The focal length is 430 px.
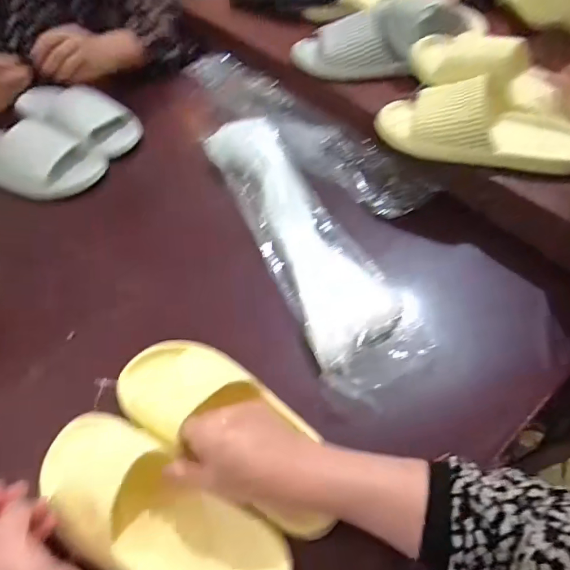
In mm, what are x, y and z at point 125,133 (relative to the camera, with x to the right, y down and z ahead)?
(-274, -261, 740)

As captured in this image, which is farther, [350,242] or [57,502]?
[350,242]

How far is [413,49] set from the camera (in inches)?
24.10

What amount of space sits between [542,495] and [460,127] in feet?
1.378

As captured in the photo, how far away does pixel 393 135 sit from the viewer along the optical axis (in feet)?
1.940

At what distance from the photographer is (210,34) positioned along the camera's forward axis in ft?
2.961

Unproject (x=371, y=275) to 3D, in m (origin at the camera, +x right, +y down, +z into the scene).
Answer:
(0.110, -0.012, 0.551)

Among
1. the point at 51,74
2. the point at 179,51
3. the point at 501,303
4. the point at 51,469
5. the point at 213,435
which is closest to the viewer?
the point at 213,435

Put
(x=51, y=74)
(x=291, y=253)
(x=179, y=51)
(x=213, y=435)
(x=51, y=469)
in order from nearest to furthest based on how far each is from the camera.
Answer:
(x=213, y=435) → (x=51, y=469) → (x=291, y=253) → (x=51, y=74) → (x=179, y=51)

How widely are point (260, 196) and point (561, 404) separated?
40.71 inches

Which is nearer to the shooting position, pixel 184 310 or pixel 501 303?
pixel 501 303

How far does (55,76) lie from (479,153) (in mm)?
680

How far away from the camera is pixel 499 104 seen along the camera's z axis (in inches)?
22.21

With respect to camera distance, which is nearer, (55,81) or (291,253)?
(291,253)

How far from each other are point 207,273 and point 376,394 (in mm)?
298

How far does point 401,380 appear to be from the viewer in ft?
1.530

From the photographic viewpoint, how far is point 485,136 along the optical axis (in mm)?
531

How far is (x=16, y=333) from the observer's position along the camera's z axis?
1.711ft

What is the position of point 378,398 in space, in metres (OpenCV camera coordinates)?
(0.098, 0.119, 0.452)

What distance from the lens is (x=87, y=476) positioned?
37.5 centimetres

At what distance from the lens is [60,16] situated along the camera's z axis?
0.883m

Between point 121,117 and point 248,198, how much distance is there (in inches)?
12.53

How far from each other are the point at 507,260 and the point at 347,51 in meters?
0.422
